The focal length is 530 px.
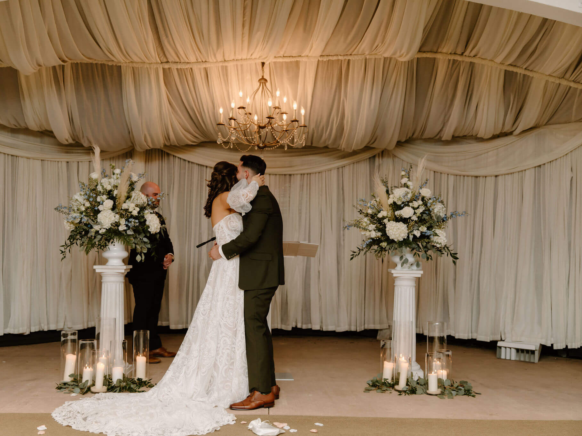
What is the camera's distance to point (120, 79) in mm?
6108

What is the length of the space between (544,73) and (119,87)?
4.58 metres

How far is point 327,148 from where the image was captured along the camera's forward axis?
7.59 m

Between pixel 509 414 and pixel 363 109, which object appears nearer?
pixel 509 414

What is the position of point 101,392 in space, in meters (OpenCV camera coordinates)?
(-1.56, 1.44, 4.30)

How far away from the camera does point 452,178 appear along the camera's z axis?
7.16 meters

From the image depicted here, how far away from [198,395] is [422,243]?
7.93 ft

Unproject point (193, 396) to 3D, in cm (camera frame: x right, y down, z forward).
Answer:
(-75, 138, 404)

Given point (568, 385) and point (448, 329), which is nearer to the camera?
point (568, 385)

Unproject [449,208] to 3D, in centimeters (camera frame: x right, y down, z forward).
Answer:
(214, -13, 715)

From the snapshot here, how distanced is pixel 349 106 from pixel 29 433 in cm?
463

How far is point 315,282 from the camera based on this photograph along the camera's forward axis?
745 centimetres

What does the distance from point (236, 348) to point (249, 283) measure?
0.53 meters

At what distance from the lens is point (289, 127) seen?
6.47 m

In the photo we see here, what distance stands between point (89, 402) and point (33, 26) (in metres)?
3.30

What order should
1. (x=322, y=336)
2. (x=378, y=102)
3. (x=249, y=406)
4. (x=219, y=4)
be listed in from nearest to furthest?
(x=249, y=406) → (x=219, y=4) → (x=378, y=102) → (x=322, y=336)

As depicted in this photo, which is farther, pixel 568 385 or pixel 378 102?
pixel 378 102

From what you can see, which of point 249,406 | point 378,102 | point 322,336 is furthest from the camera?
point 322,336

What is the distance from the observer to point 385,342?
15.6ft

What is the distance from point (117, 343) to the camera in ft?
14.9

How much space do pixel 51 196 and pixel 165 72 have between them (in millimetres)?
2372

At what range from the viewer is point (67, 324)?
678 cm

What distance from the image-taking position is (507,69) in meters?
5.41
